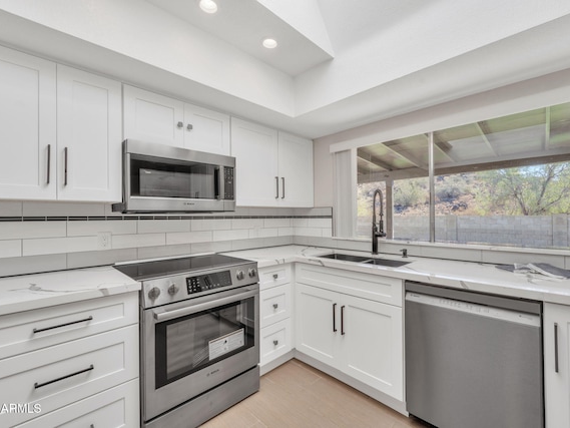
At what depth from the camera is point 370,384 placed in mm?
1914

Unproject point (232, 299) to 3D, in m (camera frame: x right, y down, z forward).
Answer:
(-0.36, 0.59, 1.88)

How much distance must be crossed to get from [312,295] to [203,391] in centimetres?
105

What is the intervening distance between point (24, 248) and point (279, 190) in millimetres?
1936

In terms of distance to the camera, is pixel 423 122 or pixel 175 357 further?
pixel 423 122

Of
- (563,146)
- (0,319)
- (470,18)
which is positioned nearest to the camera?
(0,319)

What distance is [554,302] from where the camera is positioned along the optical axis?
123 centimetres

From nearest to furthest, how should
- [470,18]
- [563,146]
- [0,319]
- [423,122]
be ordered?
[0,319]
[470,18]
[563,146]
[423,122]

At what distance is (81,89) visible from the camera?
1.60 meters

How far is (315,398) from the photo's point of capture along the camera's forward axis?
6.47 feet

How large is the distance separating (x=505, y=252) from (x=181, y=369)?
91.0 inches

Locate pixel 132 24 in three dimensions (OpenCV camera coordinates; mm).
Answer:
(-835, -1040, 1488)

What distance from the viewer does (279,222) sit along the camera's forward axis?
3199 millimetres

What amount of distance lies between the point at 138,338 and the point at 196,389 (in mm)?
530

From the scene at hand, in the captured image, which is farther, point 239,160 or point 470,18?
point 239,160

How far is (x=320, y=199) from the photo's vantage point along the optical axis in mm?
3087

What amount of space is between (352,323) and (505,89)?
1992mm

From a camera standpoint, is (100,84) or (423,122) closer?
(100,84)

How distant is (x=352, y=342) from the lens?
2030 mm

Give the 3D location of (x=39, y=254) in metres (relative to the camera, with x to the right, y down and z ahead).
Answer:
(-1.53, 0.25, 1.70)

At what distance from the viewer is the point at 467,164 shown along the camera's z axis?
2119 mm

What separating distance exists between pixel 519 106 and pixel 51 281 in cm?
309

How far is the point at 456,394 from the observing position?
1520 millimetres
